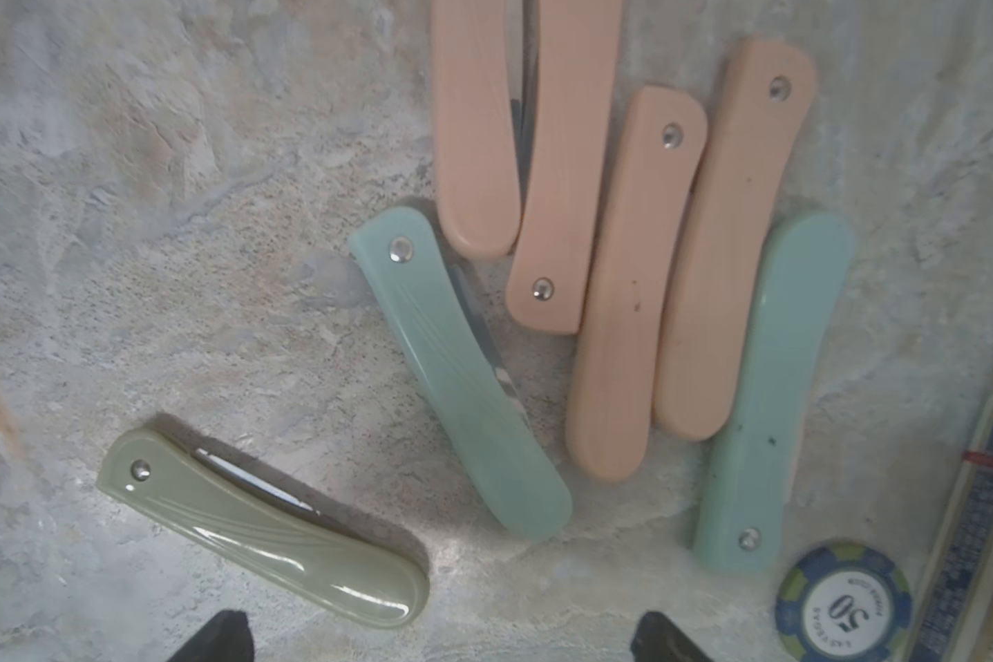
Operator: Point to the lone olive knife, then give the depth in centimetres.
Robot: (263, 528), 13.9 centimetres
Operator: Locate the poker chip with one point.
Robot: (843, 608)
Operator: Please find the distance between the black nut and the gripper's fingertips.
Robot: Not in frame.
